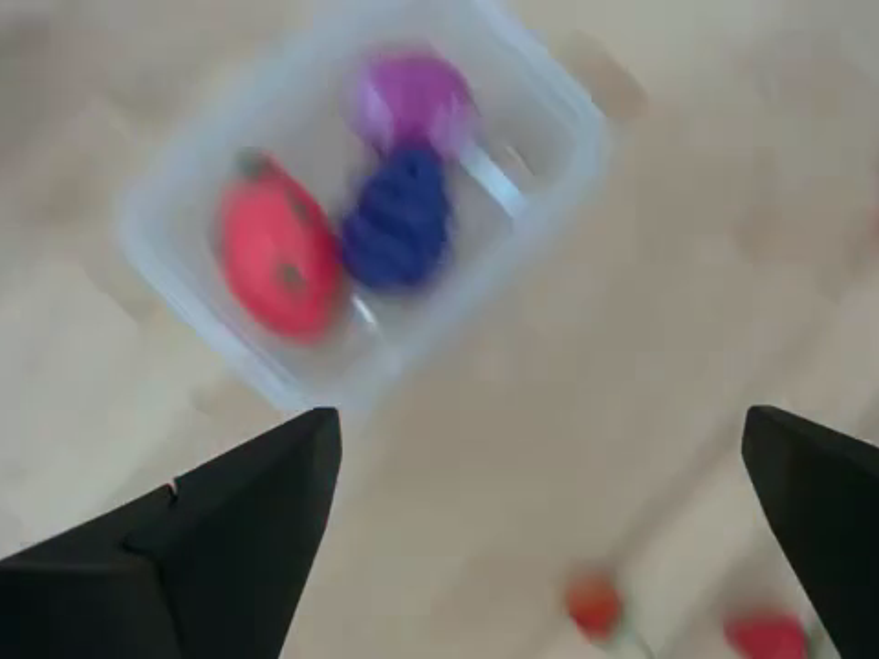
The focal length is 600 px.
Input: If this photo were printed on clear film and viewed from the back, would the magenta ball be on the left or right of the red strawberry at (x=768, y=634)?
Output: right
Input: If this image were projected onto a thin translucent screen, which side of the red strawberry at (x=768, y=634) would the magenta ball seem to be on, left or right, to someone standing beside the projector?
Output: left
